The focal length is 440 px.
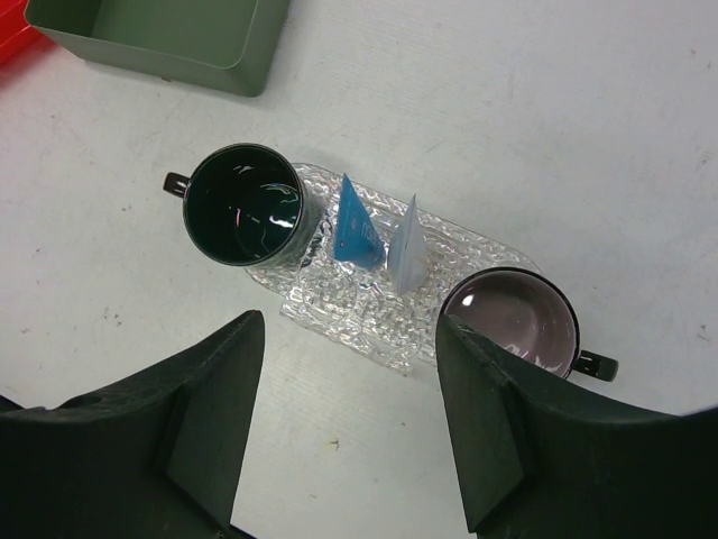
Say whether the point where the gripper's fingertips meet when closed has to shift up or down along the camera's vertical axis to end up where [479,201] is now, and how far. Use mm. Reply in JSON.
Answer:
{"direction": "up", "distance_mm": 75}

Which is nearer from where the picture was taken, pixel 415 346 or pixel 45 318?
pixel 415 346

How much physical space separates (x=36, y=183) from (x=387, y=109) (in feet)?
1.158

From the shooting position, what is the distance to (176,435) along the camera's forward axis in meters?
0.078

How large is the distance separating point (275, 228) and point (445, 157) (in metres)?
0.161

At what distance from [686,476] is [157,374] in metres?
0.087

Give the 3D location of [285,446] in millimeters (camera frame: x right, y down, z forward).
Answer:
(-62, 156, 385)

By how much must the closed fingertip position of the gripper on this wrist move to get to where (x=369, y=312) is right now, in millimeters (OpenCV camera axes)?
(14, 20, 231)

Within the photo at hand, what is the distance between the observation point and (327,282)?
385 mm

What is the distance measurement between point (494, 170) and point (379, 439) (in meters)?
0.250

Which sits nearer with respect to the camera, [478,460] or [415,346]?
[478,460]

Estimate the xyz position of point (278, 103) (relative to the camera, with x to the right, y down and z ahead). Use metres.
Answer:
(-0.072, -0.151, 0.407)

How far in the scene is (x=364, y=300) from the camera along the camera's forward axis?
382 millimetres

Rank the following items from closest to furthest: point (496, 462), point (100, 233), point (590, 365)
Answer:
point (496, 462) → point (590, 365) → point (100, 233)

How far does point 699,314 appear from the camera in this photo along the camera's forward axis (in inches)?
13.75

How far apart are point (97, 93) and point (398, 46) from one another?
298 millimetres

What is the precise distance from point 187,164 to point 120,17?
0.169 meters

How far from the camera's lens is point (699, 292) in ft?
1.150

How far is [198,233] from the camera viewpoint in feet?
1.054

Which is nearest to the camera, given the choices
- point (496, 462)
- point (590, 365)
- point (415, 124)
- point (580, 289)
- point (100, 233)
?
point (496, 462)

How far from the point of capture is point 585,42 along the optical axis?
1.233ft

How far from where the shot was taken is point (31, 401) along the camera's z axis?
16.51 inches

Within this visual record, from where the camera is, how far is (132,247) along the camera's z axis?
1.364 feet

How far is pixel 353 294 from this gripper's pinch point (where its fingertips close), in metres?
0.234

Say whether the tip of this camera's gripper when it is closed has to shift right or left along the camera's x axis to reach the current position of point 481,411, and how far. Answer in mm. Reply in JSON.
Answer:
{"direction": "right", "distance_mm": 30}

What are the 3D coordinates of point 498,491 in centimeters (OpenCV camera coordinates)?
(2.8, 4.4, 8.6)

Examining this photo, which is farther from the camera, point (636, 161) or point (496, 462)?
point (636, 161)
